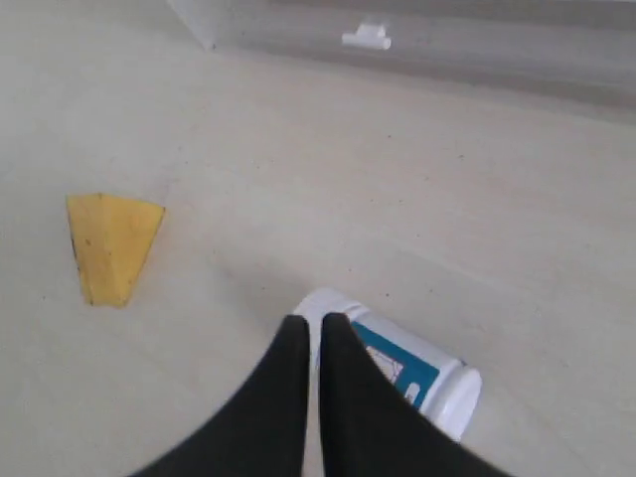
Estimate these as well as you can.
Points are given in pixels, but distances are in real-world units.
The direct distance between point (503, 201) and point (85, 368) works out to 240 mm.
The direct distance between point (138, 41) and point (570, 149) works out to 377 mm.
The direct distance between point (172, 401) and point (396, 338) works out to 127 mm.
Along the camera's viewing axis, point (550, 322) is 187 mm out.
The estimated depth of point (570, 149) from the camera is 218 mm.
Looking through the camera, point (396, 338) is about 178 mm away.
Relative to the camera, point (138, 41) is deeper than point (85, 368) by 165 mm.
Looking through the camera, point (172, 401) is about 242 mm away.
